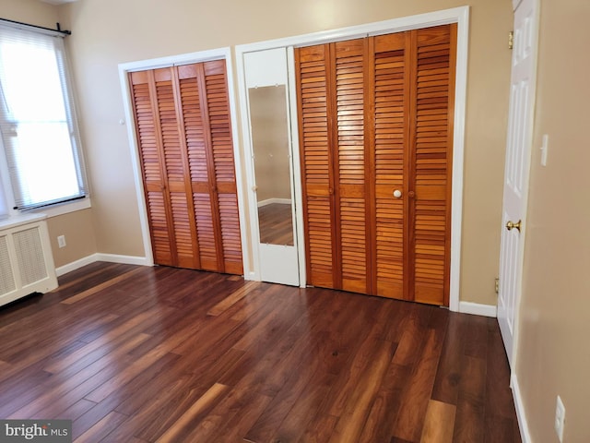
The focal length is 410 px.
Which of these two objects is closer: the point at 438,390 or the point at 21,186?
the point at 438,390

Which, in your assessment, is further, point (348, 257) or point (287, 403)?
point (348, 257)

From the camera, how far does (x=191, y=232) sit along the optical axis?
416 cm

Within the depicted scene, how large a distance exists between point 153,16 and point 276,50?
51.9 inches

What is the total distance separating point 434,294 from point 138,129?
3.22 meters

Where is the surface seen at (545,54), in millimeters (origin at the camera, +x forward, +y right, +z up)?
(1709, 1051, 699)

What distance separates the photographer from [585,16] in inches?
47.1

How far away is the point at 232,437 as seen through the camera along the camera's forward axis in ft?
6.38

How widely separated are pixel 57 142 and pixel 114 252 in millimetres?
1304

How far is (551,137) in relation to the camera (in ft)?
5.14

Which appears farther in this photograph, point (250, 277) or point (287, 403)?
point (250, 277)

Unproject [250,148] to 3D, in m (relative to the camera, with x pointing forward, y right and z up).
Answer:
(3.62, -0.40, 0.65)

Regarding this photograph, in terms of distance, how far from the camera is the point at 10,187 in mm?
3777

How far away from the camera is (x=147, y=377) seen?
2453mm

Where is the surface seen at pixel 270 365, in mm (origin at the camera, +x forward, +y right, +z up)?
(2518, -151, -887)

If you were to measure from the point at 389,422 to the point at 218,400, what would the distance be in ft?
2.97

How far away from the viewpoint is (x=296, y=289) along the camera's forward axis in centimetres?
363

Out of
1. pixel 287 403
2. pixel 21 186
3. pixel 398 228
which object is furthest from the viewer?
pixel 21 186

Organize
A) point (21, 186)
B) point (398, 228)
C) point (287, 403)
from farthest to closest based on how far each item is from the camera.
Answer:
1. point (21, 186)
2. point (398, 228)
3. point (287, 403)

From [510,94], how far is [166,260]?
351 centimetres

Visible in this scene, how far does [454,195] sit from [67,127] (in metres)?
3.89

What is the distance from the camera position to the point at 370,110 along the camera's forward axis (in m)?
3.07

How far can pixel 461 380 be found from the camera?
2.26 metres
